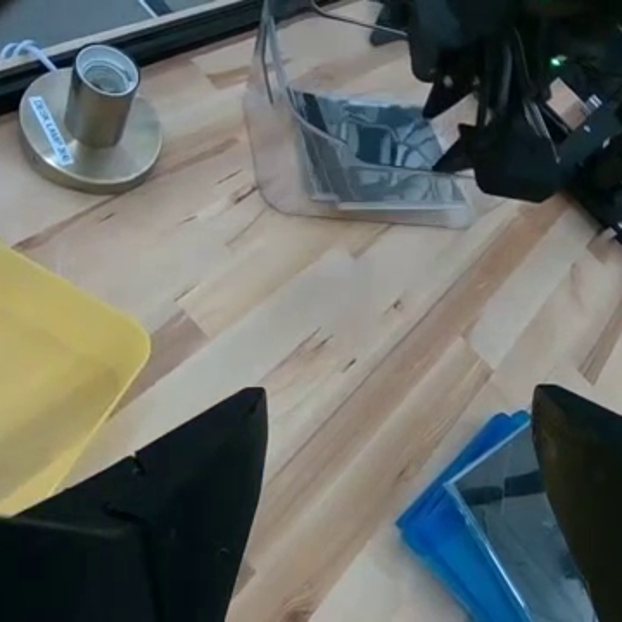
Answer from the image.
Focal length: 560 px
If the gripper has to get away from the small round metal stand at (x=90, y=126), which way should it move vertically in the image, down or up?
Down
Direction to move the small round metal stand at (x=90, y=126) so it's aligned with the gripper (right/left, image frame)?
Right
Is 40 centimetres forward too short, in the sense that the gripper's fingertips would stop short of the small round metal stand at (x=90, y=126)? True or false?
False
